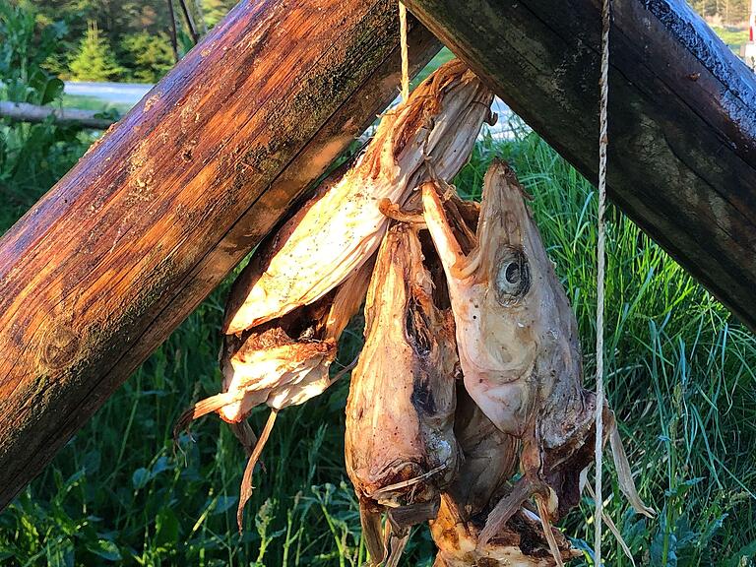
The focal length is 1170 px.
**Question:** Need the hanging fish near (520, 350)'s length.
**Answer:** ~0.307 m

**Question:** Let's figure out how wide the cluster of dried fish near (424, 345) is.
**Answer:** ~0.330 m

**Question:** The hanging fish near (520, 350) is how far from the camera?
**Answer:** ~0.884 m

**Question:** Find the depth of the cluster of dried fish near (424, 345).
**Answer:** ~0.933 m

